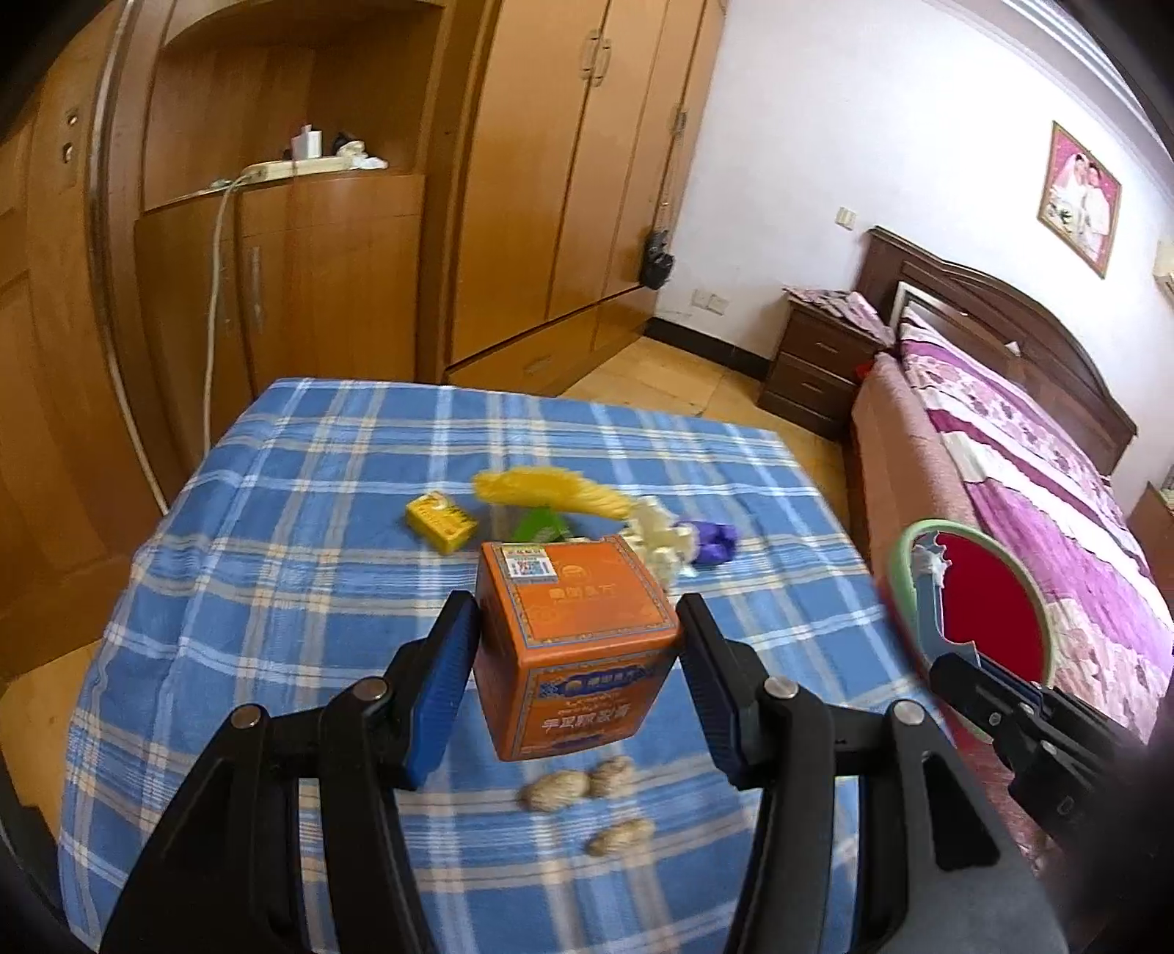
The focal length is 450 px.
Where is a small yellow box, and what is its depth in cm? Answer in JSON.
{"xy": [441, 522], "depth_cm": 27.4}
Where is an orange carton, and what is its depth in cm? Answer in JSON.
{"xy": [577, 646], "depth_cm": 9.4}
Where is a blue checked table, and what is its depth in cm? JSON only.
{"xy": [294, 573], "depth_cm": 23.4}
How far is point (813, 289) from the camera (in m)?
1.739
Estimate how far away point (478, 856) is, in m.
0.143
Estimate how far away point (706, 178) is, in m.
1.733
